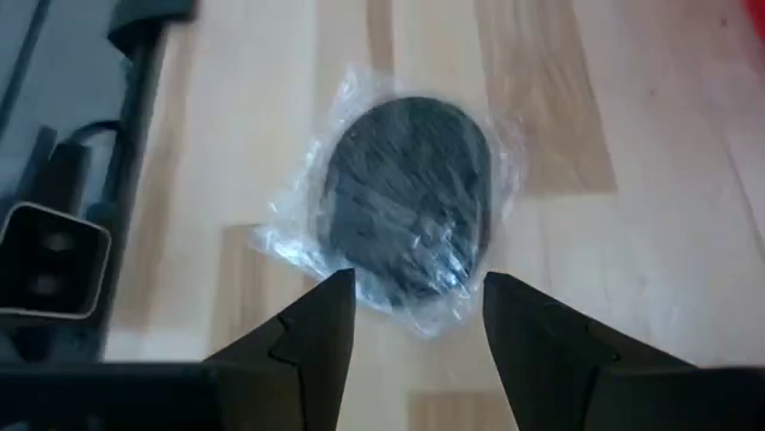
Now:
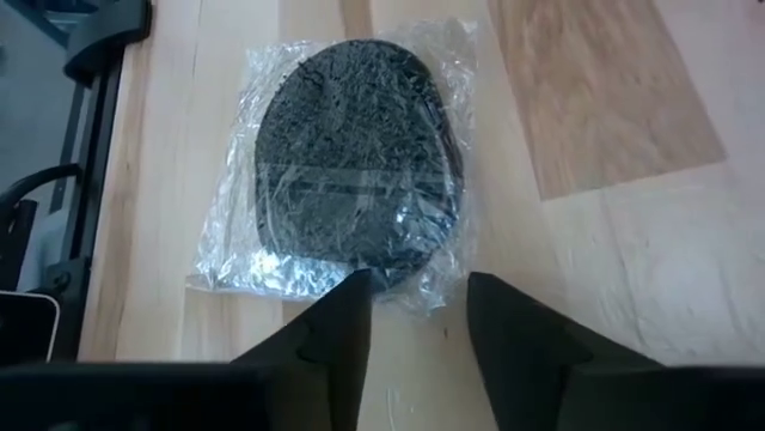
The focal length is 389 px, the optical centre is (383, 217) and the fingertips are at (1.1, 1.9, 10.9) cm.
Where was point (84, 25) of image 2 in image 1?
[130, 0]
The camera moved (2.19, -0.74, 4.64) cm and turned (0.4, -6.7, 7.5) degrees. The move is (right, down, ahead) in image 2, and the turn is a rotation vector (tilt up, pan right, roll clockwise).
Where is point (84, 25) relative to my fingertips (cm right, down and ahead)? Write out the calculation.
Same point in image 1: (130, 0)
Lens distortion: small
Without the rotation = (130, 0) rotated by (-0.4, 6.7, -7.5) degrees = (168, 48)
Parallax in x = 168 − 84 = 84 px
Pixels from centre = 168 − 383 = -215 px
Depth = (focal length × move right − pixels from centre × move ahead) ÷ parallax = (389 × 2.19 − (-215) × 4.64) ÷ 84 = (851.91 − (-997.6)) ÷ 84 = 1849.51 ÷ 84 = 22.0 cm
Right of the camera ≈ -17.1 cm
Down from the camera ≈ -10.9 cm
From the fingertips = (right, down, depth) − fingertips = (-17.1, -10.9, 22.0) − (1.1, 1.9, 10.9) = (-18.2, -12.8, 11.1) cm
Between the fingers? no
